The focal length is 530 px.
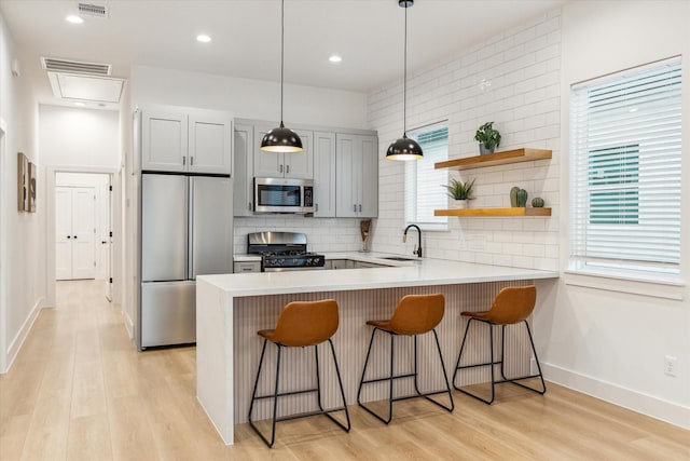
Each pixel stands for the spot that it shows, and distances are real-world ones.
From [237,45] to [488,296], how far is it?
3203 millimetres

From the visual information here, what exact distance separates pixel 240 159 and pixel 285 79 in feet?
3.66

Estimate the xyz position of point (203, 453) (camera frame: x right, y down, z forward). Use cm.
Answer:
(-76, 120, 288)

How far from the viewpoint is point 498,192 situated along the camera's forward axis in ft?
15.1

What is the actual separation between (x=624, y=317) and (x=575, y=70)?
5.95 ft

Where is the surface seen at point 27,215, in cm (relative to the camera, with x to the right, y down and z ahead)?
(-365, -17, 613)

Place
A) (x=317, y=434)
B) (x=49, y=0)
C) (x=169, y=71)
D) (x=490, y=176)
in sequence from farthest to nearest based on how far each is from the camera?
(x=169, y=71) → (x=490, y=176) → (x=49, y=0) → (x=317, y=434)

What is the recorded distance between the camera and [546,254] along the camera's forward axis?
165 inches

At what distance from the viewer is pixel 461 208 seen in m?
4.99

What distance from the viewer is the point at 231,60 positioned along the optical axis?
5.46 metres

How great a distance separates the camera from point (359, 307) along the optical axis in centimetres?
366

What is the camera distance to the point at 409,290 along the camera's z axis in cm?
384

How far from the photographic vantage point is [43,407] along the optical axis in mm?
3568

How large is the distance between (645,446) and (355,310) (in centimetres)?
187

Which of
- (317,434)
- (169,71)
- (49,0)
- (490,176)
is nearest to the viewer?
(317,434)

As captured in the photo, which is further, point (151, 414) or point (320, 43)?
point (320, 43)

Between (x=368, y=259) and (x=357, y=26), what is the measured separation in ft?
7.44

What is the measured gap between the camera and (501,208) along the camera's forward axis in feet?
13.9

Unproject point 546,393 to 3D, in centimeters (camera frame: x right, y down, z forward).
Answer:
(148, 120, 391)

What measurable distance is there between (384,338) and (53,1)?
3478mm

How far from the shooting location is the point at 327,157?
20.6ft

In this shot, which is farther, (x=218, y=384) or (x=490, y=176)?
(x=490, y=176)

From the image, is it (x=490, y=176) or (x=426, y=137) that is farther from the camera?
(x=426, y=137)
